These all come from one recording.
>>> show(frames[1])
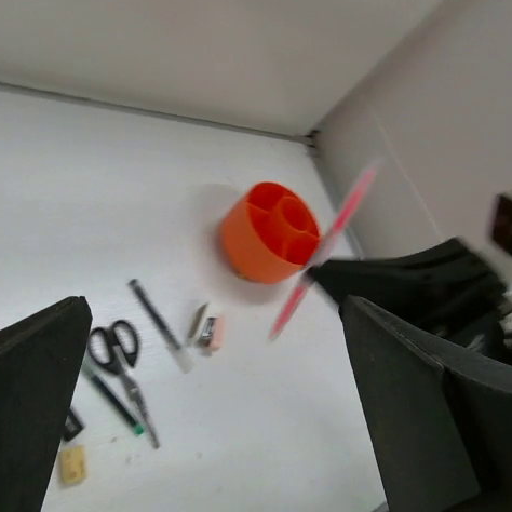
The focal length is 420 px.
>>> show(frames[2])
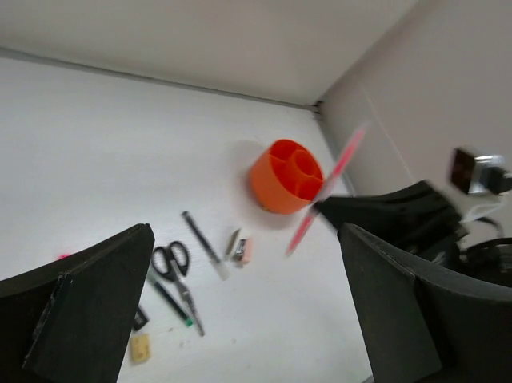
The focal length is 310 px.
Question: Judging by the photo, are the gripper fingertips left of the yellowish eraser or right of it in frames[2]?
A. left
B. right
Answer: B

